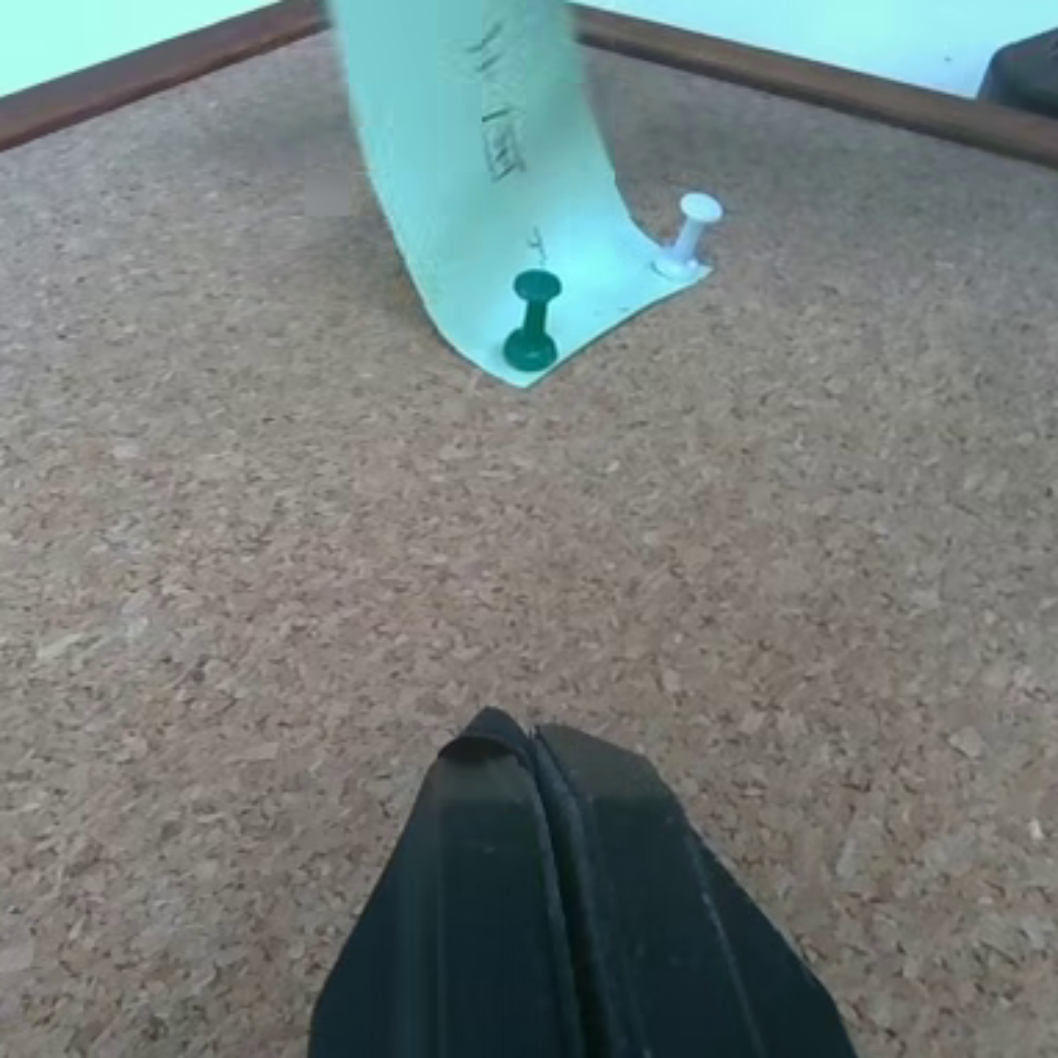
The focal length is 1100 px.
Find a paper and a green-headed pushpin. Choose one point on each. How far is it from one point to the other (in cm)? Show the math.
Paper: at (477, 131), depth ≈ 16.2 cm
Green-headed pushpin: at (533, 353), depth ≈ 15.9 cm
Difference in the image plane ≈ 3.5 cm
Depth difference = 16.2 - 15.9 = 0.3 cm
Total distance = √(difference in the image plane² + depth difference²) = √(3.5² + 0.3²) = 3.5 cm
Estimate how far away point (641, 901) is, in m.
0.07
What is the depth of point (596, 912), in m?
0.07
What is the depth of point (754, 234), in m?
0.19
